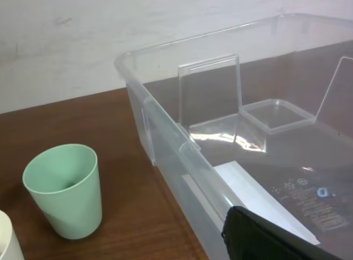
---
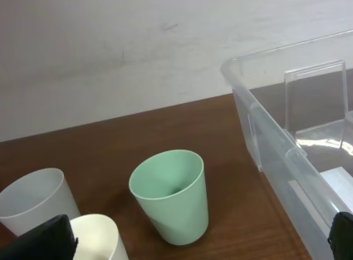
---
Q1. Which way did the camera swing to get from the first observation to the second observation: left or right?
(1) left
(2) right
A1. (1)

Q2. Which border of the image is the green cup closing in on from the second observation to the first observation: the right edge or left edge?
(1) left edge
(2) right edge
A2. (1)

